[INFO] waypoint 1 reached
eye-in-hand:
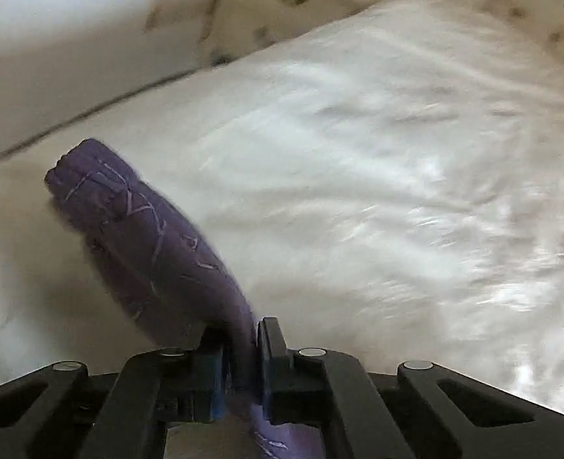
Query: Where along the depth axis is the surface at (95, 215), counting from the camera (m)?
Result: Depth: 0.125 m.
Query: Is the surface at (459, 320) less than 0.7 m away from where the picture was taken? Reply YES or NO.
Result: YES.
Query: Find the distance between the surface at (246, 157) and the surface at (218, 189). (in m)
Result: I'd say 0.040 m.
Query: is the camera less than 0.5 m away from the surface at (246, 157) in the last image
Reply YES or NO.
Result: YES.
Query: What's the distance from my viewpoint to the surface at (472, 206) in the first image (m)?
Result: I'd say 0.433 m.
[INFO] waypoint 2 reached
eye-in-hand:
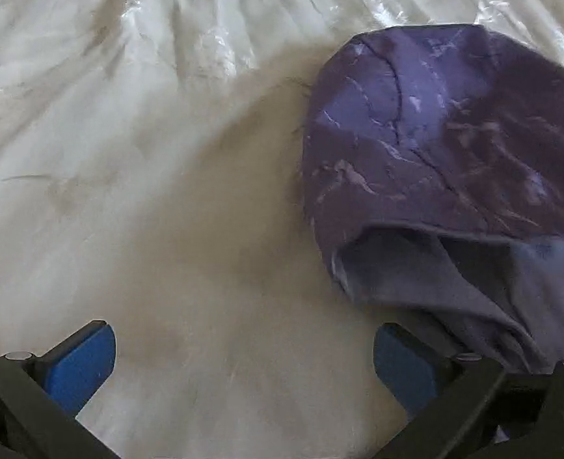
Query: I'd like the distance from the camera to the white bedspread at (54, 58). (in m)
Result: I'd say 0.262 m.
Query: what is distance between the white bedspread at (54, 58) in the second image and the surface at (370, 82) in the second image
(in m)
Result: 0.190 m or so.
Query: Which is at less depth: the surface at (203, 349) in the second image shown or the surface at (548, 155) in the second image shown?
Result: Going with the surface at (203, 349) in the second image shown.
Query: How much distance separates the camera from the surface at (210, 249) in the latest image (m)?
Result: 0.209 m from the camera.
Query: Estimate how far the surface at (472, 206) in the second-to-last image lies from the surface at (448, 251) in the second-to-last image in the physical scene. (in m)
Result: Close to 0.093 m.
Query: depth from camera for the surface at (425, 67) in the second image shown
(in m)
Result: 0.249 m.
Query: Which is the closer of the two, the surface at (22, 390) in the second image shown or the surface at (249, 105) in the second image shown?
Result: Should be the surface at (22, 390) in the second image shown.
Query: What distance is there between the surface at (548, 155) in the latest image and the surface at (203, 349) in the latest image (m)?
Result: Looks like 0.197 m.
